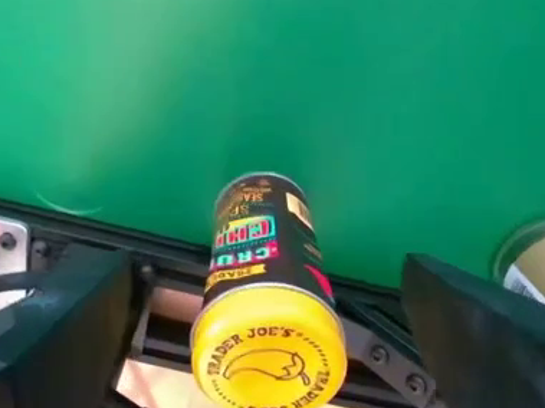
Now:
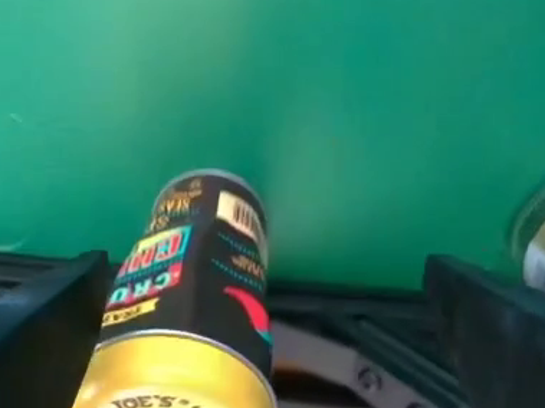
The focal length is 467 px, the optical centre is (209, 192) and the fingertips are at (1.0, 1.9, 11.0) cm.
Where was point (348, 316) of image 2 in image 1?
[363, 305]
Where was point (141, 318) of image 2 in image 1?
[254, 276]
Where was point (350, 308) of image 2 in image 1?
[360, 298]
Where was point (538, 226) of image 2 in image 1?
[519, 253]
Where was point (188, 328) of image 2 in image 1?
[293, 284]
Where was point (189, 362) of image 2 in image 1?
[295, 307]
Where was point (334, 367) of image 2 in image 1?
[350, 341]
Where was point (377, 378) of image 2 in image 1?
[386, 353]
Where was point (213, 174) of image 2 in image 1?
[275, 176]
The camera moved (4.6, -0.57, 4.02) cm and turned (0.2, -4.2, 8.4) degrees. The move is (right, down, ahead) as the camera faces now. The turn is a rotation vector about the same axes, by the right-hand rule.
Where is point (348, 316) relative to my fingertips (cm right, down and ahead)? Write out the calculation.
Match in image 1: (363, 305)
Lens distortion: small
With the camera's turn undone = (363, 305) rotated by (-0.2, 4.2, -8.4) degrees = (418, 283)
Parallax in x = 418 − 348 = 70 px
Pixels from centre = 418 − 209 = 209 px
Depth = (focal length × move right − pixels from centre × move ahead) ÷ parallax = (467 × 4.6 − 209 × 4.02) ÷ 70 = (2148.2 − 840.18) ÷ 70 = 1308.02 ÷ 70 = 18.7 cm
Right of the camera = (x − centre x) × depth ÷ focal length = (348 − 209) × 18.7 ÷ 467 = 5.6 cm
Down from the camera = (y − centre y) × depth ÷ focal length = (316 − 192) × 18.7 ÷ 467 = 5.0 cm
Offset = (right, down, depth) − fingertips = (5.6, 5.0, 18.7) − (1.0, 1.9, 11.0) = (4.6, 3.1, 7.7) cm
Between the fingers? no
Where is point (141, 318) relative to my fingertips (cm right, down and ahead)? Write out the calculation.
Match in image 1: (254, 276)
Lens distortion: small
With the camera's turn undone = (254, 276) rotated by (-0.2, 4.2, -8.4) degrees = (301, 269)
Parallax in x = 301 − 141 = 160 px
Pixels from centre = 301 − 209 = 92 px
Depth = (focal length × move right − pixels from centre × move ahead) ÷ parallax = (467 × 4.6 − 92 × 4.02) ÷ 160 = (2148.2 − 369.84) ÷ 160 = 1778.36 ÷ 160 = 11.1 cm
Right of the camera = (x − centre x) × depth ÷ focal length = (141 − 209) × 11.1 ÷ 467 = -1.6 cm
Down from the camera = (y − centre y) × depth ÷ focal length = (318 − 192) × 11.1 ÷ 467 = 3.0 cm
Offset = (right, down, depth) − fingertips = (-1.6, 3.0, 11.1) − (1.0, 1.9, 11.0) = (-2.6, 1.1, 0.1) cm
Between the fingers? maybe
